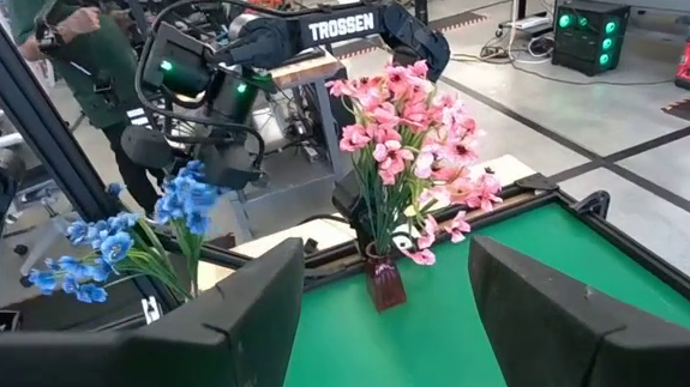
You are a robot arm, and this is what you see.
Which is farther out, the person or the surface at column 84, row 197? Reply in plain English.
The person is the farther one.
